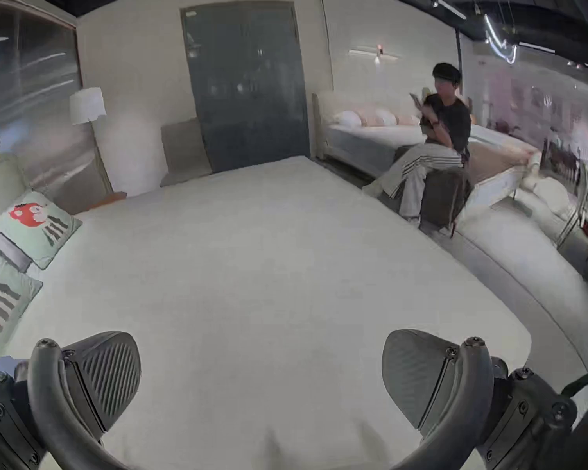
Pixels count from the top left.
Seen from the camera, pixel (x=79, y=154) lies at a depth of 150 cm.
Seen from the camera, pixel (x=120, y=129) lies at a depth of 189 cm.
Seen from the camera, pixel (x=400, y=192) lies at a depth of 145 cm.
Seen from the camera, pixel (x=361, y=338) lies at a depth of 39 cm.
